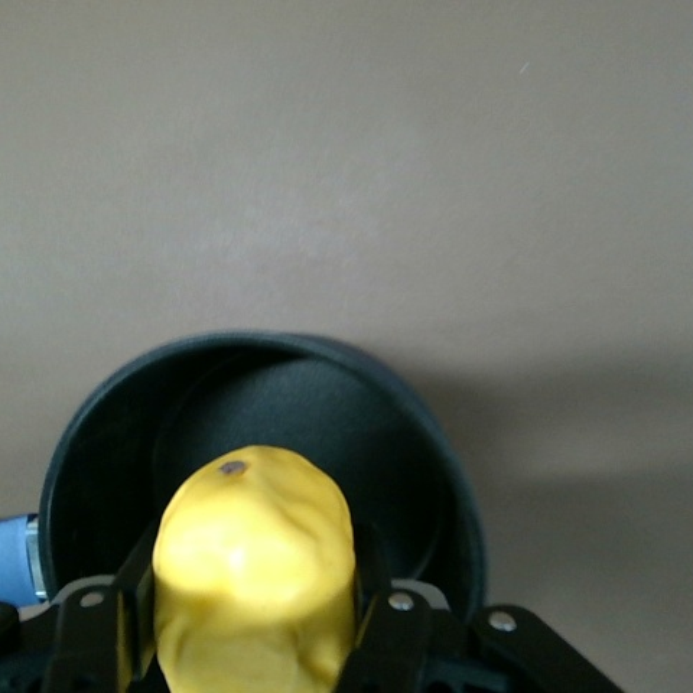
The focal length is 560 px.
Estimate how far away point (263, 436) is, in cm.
27.7
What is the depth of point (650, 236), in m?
0.25
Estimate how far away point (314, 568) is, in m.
0.12
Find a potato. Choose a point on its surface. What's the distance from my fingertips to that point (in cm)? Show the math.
Where the fingertips would meet: at (265, 552), depth ≈ 16.4 cm
Potato: at (256, 558), depth ≈ 11.9 cm
Forward = object depth − fingertip depth = 11.9 − 16.4 = -4.5 cm
Right of the fingertips ≈ 0.1 cm
Down from the fingertips ≈ -1.5 cm
Straight-line distance = √(forward² + right² + down²) = √((-4.5)² + 0.1² + (-1.5)²) = 4.7 cm
